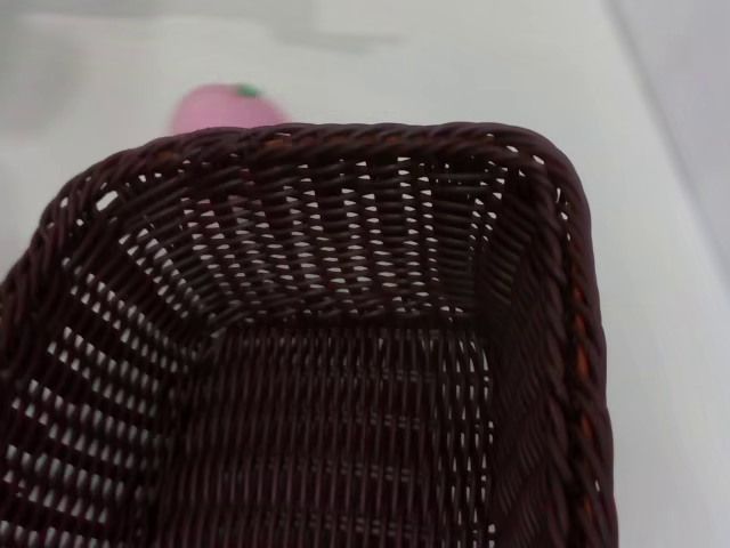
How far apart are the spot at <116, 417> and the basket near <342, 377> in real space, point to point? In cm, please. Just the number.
10.5
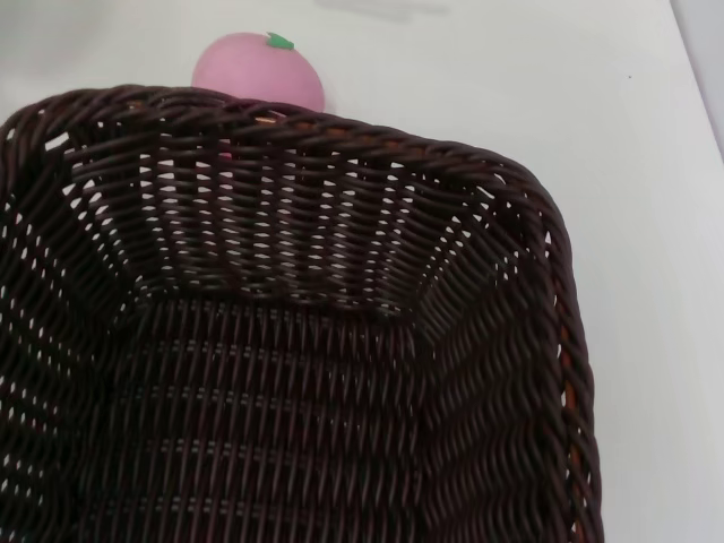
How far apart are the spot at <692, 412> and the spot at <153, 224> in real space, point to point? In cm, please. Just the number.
26.8
